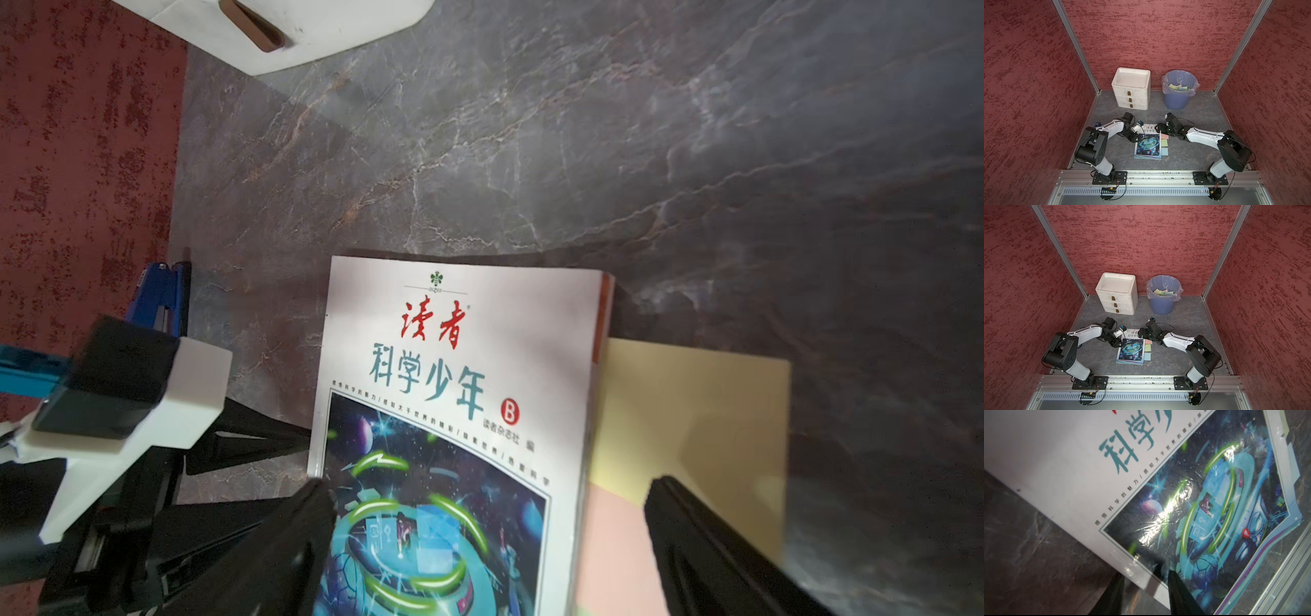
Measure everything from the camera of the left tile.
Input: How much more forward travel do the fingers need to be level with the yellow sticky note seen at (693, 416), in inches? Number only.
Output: 1.3
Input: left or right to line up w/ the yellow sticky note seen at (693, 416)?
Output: right
